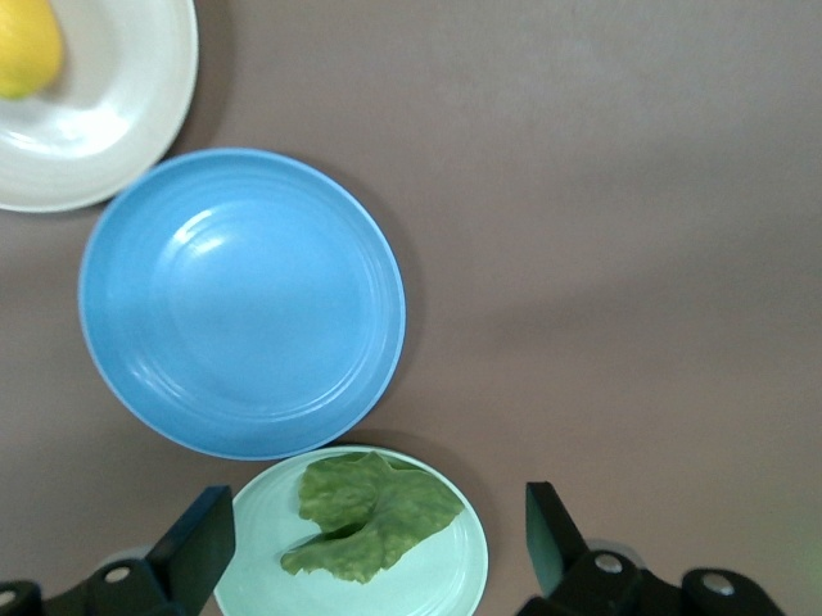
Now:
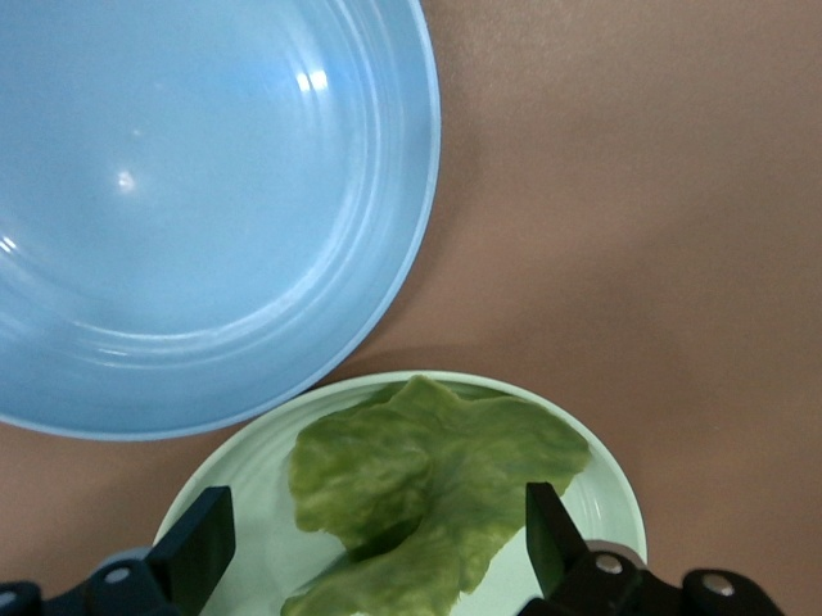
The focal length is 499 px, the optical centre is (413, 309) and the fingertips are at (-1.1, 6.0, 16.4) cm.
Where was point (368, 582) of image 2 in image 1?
[331, 552]
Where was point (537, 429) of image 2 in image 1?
[436, 486]
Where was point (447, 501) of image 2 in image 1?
[382, 516]
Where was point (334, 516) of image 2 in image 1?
[319, 513]
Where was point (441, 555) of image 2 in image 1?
[373, 545]
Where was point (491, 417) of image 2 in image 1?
[411, 476]
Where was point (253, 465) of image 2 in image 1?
[280, 478]
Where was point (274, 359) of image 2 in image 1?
[304, 427]
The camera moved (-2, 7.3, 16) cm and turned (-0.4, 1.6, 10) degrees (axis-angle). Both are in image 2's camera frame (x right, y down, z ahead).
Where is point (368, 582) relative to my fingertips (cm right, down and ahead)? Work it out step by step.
In image 1: (331, 552)
Lens distortion: small, but the shift is too small to rely on once the turn is undone
Estimated depth ≈ 19.2 cm
Right of the camera = (x - centre x) × depth / focal length = (368 - 413) × 19.2 / 499 = -1.7 cm
Down from the camera = (y - centre y) × depth / focal length = (582 - 309) × 19.2 / 499 = 10.5 cm
Offset = (right, down, depth) - fingertips = (-1.7, 10.5, 19.2) - (-1.1, 6.0, 16.4) = (-0.6, 4.5, 2.8) cm
Would closing now pinch that exact spot? no
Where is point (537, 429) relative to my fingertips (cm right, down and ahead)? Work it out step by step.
In image 1: (436, 486)
Lens distortion: small
With the camera's turn undone = (436, 486) rotated by (0.4, -1.6, -10) degrees = (452, 476)
Disparity in x = 452 - 537 = -85 px
Pixels from centre = 452 - 413 = 39 px
Depth = (focal length × move right - pixels from centre × move ahead) / disparity = (499 × (-2) - 39 × 16) / (-85) = (-998 - 624) / (-85) = -1622 / (-85) = 19.1 cm
Right of the camera = (x - centre x) × depth / focal length = (537 - 413) × 19.1 / 499 = 4.7 cm
Down from the camera = (y - centre y) × depth / focal length = (429 - 309) × 19.1 / 499 = 4.6 cm
Offset = (right, down, depth) - fingertips = (4.7, 4.6, 19.1) - (-1.1, 6.0, 16.4) = (5.8, -1.4, 2.7) cm
Would closing now pinch that exact spot? no
